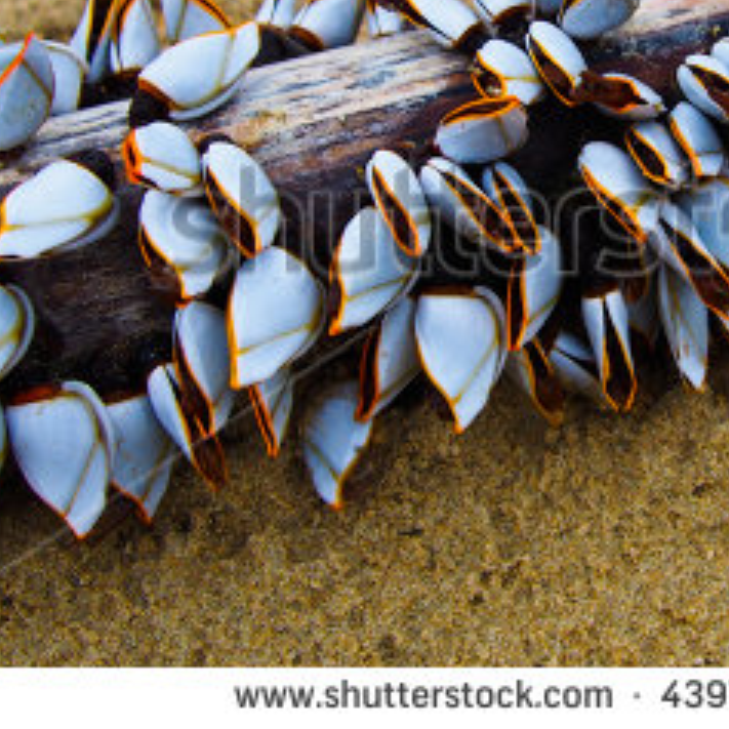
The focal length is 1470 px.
Prompt: Please verify whether the lens is less than 66 centimetres from the white barnacle shell near x=63, y=450. Write 1 for yes and 0 for no.
Response: 1

Prompt: Find the distance between the white barnacle shell near x=63, y=450 and point x=229, y=72. Give it in cm.
Response: 8.6 centimetres

Prompt: depth of point x=395, y=585
Give it in cm.
Response: 31.6 centimetres

Prompt: distance from camera to point x=229, y=72? Give it in cm.
Response: 31.2 centimetres

Prompt: Find the distance between point x=395, y=585 and point x=198, y=536. Give it in cm.
Response: 4.6 centimetres

Prompt: Report the depth value at point x=290, y=275. Give it in cm.
Response: 30.0 centimetres

Prompt: Depth to point x=198, y=536, please. Give it in cm.
Response: 32.6 centimetres

